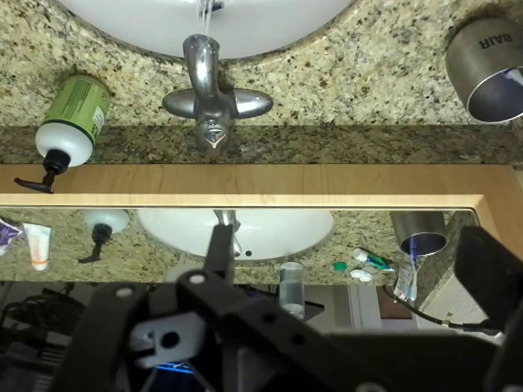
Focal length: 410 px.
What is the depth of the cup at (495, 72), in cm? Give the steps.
True span: about 12.3 cm
Edge pixels: (471, 21), (517, 117)
Span in the image = sqrt((517 - 471)^2 + (117 - 21)^2) = 106 px
Distance = focal length * true span / span in the image = 410 * 12.3 / 106 = 47.6 cm
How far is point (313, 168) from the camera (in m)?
0.58
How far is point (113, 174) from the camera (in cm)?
57.6
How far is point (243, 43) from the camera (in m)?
0.53
